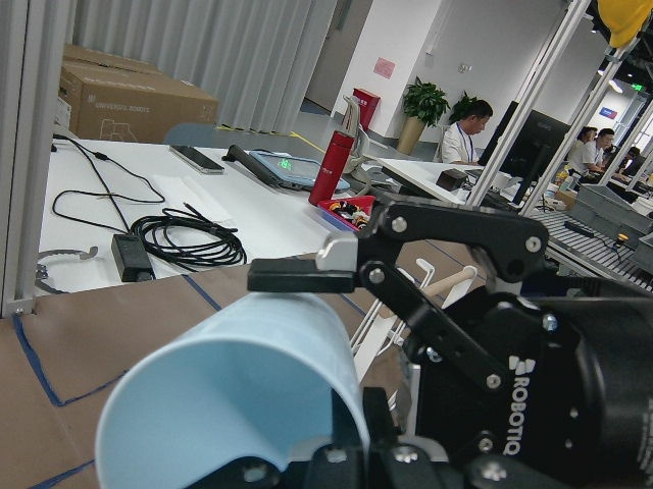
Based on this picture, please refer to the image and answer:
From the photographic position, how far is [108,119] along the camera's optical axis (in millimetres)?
2706

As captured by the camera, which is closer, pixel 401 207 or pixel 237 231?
pixel 401 207

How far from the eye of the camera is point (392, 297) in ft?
0.536

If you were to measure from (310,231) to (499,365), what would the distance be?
1.059 metres

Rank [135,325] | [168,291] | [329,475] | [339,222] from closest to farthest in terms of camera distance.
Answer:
[329,475] → [135,325] → [168,291] → [339,222]

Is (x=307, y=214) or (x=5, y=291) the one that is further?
(x=307, y=214)

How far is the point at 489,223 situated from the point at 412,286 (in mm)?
34

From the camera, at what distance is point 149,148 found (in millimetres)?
1312

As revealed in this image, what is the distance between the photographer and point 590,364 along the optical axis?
16.1 cm

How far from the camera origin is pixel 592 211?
2.156 m

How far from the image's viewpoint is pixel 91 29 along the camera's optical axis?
3180mm

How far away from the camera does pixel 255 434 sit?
7.30 inches

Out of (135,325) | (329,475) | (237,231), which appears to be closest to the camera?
(329,475)

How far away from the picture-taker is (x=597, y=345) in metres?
0.164

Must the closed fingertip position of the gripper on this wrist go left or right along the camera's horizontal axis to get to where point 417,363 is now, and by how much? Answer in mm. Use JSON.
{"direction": "right", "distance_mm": 20}

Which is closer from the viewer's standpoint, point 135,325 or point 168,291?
point 135,325

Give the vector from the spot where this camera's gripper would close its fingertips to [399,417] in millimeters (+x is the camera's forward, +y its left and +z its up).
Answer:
(24, -15, -9)

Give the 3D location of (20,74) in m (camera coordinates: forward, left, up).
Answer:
(0.400, 0.262, 0.146)

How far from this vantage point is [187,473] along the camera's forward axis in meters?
0.161

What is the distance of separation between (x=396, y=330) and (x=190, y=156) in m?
0.879

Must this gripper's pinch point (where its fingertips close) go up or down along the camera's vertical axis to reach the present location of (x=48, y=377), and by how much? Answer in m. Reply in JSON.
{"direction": "down", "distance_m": 0.074}

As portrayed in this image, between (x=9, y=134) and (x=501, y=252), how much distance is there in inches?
17.23

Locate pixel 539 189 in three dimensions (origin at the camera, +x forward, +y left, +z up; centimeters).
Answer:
(186.3, -82.8, 22.3)

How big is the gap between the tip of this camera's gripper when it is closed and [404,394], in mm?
25

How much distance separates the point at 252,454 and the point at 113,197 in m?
0.946

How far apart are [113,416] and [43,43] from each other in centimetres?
38.4

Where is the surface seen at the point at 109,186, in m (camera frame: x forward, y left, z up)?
(1.035, 0.480, 0.130)
